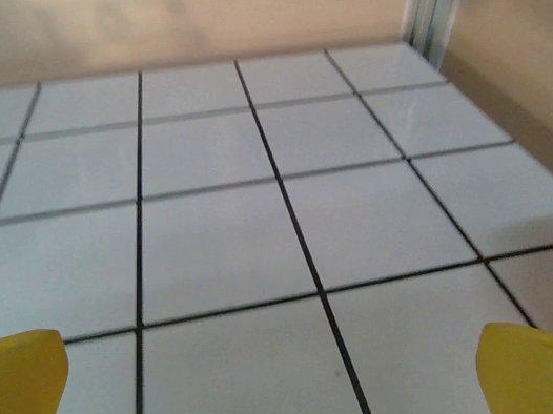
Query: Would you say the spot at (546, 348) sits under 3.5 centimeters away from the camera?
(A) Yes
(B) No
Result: B
